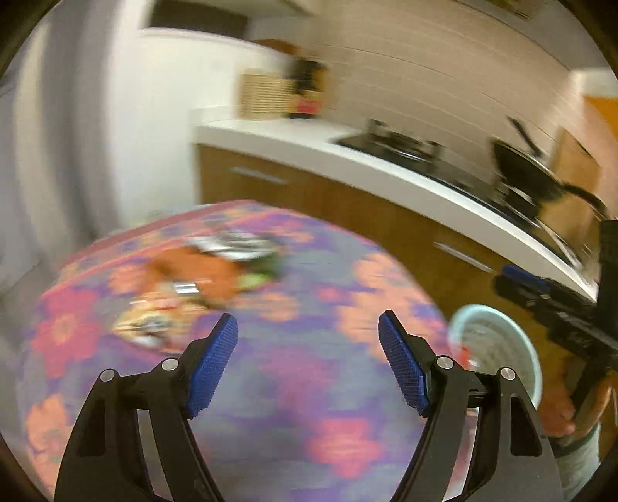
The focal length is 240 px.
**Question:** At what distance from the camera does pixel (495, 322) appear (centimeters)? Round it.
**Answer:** 39 centimeters

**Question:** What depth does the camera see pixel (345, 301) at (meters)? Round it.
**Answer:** 0.28 meters

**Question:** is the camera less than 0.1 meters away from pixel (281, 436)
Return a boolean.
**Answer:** false

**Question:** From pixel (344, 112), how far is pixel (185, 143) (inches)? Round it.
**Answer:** 26 inches

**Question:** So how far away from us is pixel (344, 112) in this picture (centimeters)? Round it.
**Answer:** 86 centimeters

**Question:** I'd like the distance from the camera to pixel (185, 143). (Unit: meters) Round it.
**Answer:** 0.50 meters

